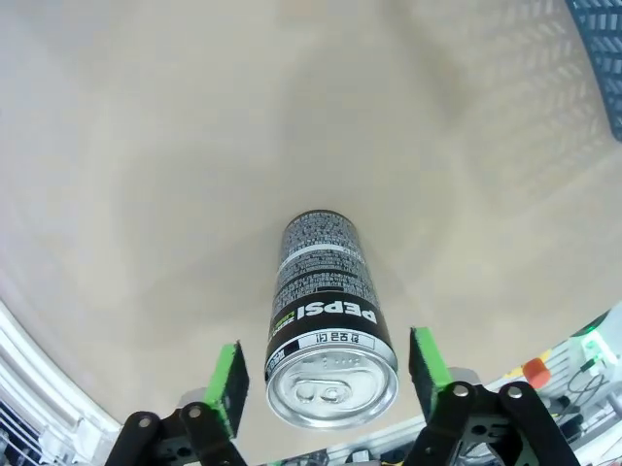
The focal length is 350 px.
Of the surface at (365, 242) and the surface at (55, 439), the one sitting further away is the surface at (55, 439).
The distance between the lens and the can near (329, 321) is 12.8 centimeters.
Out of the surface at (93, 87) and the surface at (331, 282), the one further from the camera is the surface at (93, 87).
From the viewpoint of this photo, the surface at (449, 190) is 23.7 centimeters away.
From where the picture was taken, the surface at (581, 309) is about 29.7 centimeters away.
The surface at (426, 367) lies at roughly 11.1 centimeters from the camera.
